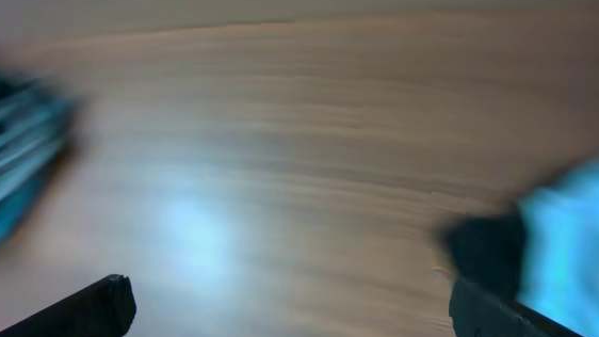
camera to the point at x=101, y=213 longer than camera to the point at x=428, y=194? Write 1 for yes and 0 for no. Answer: 1
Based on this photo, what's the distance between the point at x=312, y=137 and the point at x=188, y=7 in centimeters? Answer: The distance is about 28.3 cm.
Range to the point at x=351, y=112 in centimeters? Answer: 39.5 cm or so.
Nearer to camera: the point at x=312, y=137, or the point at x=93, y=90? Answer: The point at x=312, y=137 sits closer.
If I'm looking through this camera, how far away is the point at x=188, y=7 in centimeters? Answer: Close to 49.6 cm.
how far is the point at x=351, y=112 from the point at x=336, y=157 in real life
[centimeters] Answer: Straight line: 5.7 cm.
